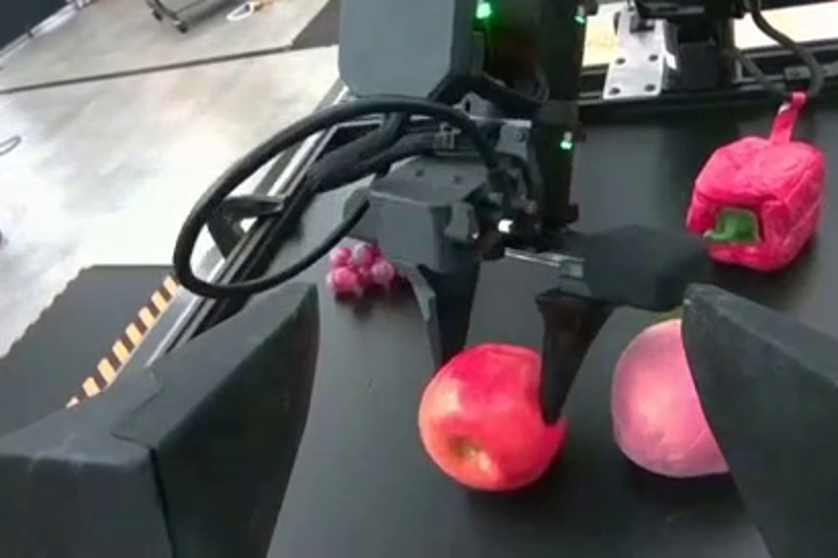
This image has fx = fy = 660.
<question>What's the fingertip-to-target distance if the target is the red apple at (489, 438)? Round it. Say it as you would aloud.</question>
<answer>Twenty-five centimetres.</answer>
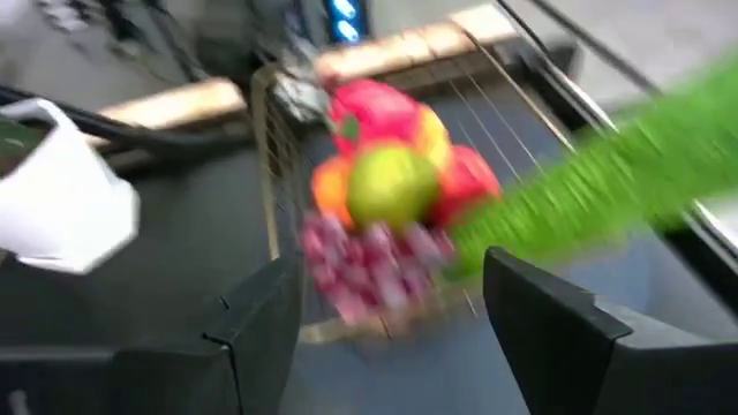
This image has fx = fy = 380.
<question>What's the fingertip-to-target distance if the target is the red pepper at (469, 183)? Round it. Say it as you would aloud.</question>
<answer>Fifteen centimetres.</answer>
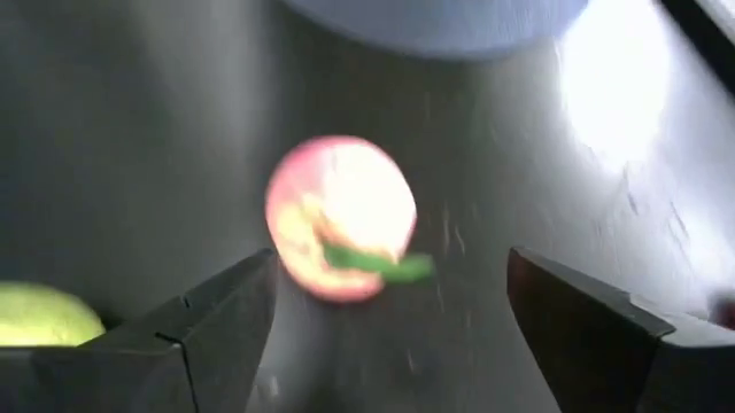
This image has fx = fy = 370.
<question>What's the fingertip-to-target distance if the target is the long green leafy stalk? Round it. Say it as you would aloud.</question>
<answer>Six centimetres.</answer>
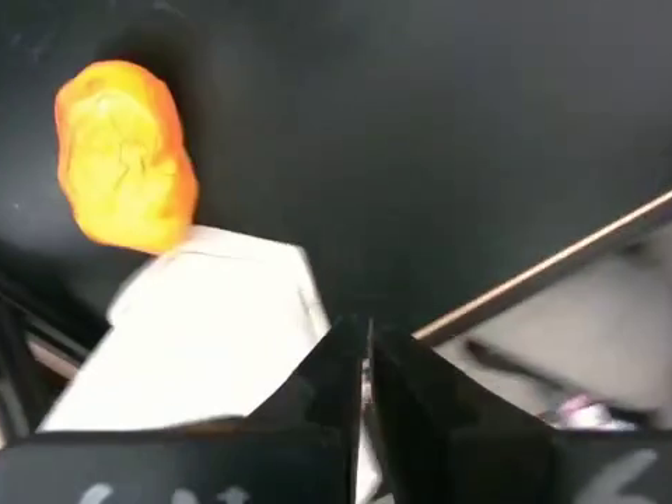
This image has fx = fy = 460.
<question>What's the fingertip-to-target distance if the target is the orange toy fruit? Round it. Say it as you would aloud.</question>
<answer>Thirteen centimetres.</answer>
